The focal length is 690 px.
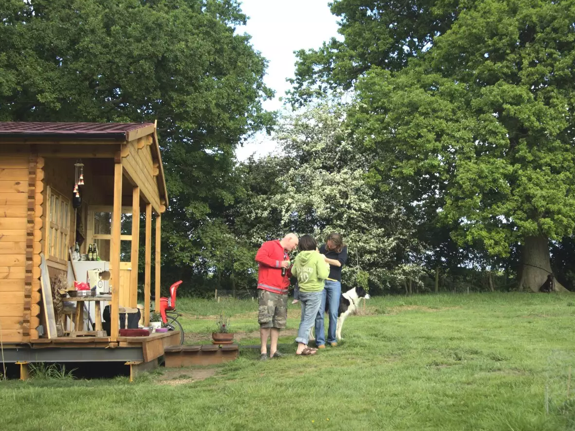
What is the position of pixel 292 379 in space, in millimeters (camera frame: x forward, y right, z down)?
(7647, 63, 1808)

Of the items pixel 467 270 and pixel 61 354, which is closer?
pixel 61 354

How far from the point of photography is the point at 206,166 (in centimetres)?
2515

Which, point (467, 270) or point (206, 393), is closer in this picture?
point (206, 393)

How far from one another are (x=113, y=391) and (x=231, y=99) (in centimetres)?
1711

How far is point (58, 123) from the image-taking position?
10.0 metres

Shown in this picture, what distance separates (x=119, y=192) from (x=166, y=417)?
3430 mm

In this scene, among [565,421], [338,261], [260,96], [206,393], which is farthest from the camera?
[260,96]

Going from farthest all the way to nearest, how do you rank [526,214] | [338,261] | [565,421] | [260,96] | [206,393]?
[260,96] > [526,214] > [338,261] > [206,393] > [565,421]

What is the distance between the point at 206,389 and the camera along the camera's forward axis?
24.3ft

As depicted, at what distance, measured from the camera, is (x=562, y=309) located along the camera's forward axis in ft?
53.0

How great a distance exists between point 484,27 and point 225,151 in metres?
9.76

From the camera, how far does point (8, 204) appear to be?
8.83 meters

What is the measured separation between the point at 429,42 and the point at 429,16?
45.3 inches

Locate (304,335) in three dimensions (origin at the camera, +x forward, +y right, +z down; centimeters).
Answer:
(962, 24, 167)

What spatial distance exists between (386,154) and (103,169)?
13.4 m

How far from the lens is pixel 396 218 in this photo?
83.4 feet

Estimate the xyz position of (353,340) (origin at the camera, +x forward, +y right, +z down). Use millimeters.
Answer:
(10690, 1035, 1938)

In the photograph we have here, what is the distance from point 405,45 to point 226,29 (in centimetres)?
700

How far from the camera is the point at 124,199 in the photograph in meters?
13.8

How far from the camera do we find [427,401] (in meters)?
6.15

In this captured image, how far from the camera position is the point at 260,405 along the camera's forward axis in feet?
21.0

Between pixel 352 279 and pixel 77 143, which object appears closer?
pixel 77 143
